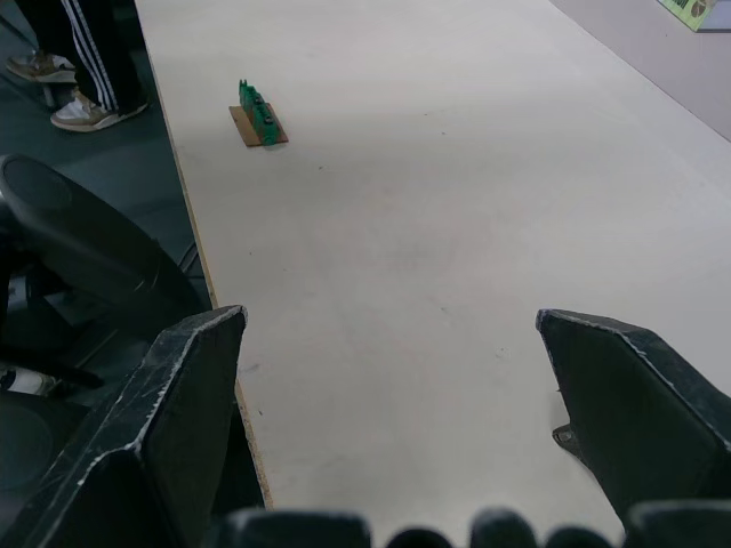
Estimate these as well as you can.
How far into the scene is the point at (166,118), counting from the camera, in mm?
278
What's the range from the camera to the point at (472,178), in mm?
269
Can you tell how far the point at (523,240) is from the camera, in mm?
242
hey which is further back, the point at (395,453) or the point at (636,465)
point at (395,453)
Could you work out the distance between the point at (472,178) and the point at (395,453), in mm?
169
how far away is the point at (215,252) from the camera in this shot
Give it in mm.
220
how far away is the point at (290,341) from the camera in this shot
Give it in mm.
194
Determine the distance from the point at (290,341) to the point at (166,118). Give it in mm.
179
